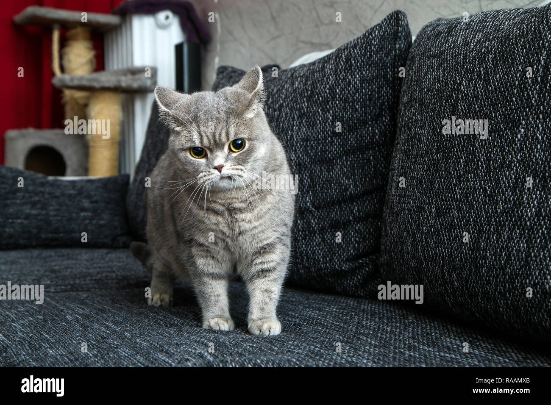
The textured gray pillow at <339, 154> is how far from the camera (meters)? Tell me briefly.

Somewhere near 1.41 m.

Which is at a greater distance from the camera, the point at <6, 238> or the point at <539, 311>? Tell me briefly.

The point at <6, 238>, by depth.

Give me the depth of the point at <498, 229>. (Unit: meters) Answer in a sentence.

It's about 1.17 m away.

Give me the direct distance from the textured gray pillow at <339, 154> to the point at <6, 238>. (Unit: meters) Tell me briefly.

Straight line: 0.86 m.

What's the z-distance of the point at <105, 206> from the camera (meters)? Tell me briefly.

Approximately 1.89 m.

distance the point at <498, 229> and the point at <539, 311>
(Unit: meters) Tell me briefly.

Roughly 0.13 m.

